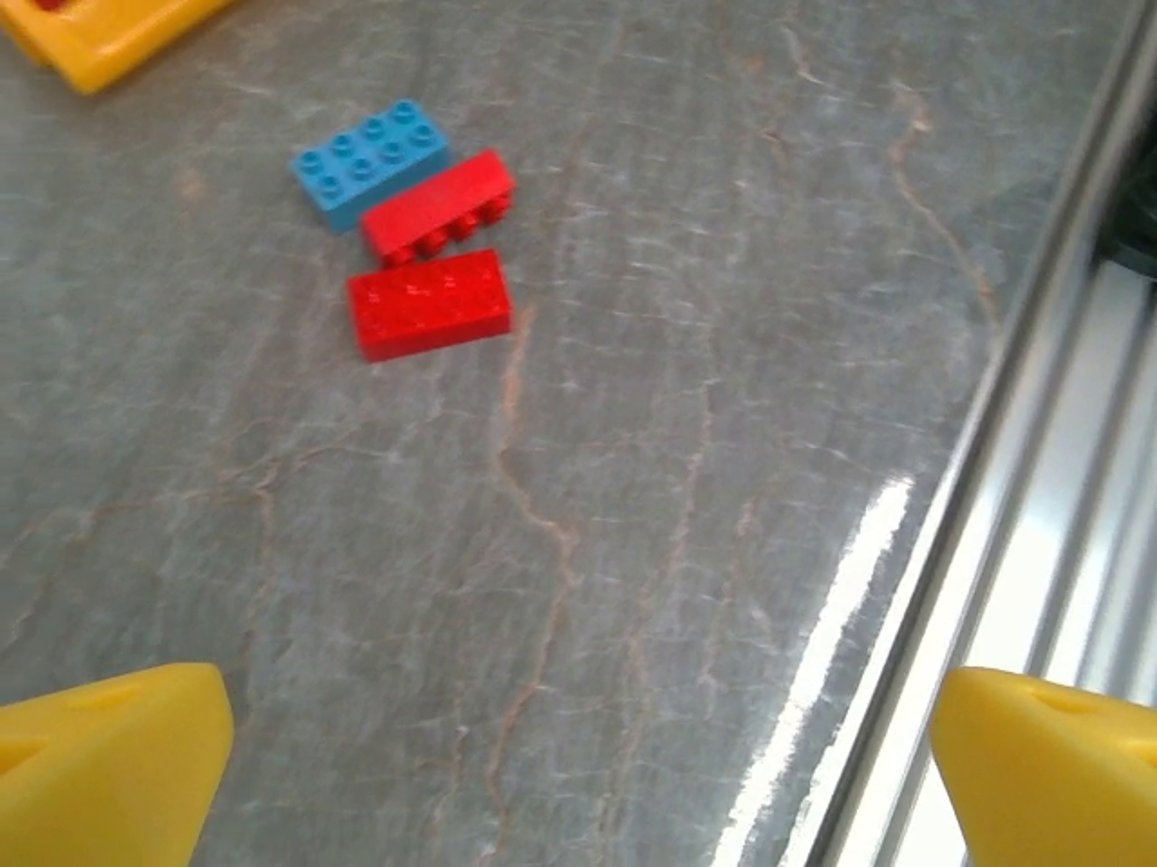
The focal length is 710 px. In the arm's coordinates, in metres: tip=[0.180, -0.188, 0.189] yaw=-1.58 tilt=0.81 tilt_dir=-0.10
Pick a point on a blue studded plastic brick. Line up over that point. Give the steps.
Blue studded plastic brick: at (380, 158)
Spot straight below the gripper: (542, 699)
Error right in the picture ≈ -0.073 m
Error up in the picture ≈ 0.225 m
Picture right, in the arm's axes = (cos(yaw), sin(yaw)) = (cos(-1.58), sin(-1.58)) = (-0.009, -1.000)
Picture up, in the arm's axes = (-sin(yaw), cos(yaw)) = (1.000, -0.009)
Move = error right × picture right + error up × picture up = -0.073 × (-0.009, -1.000) + 0.225 × (1.000, -0.009) = (0.226, 0.071) m
Goal = tip + move = (0.180, -0.188) + (0.226, 0.071) = (0.406, -0.117) m
Length of the move = √(0.226² + 0.071²) = 0.237 m
Lined up before the move (within 0.02 m)? 0.237 ≥ 0.02, so no
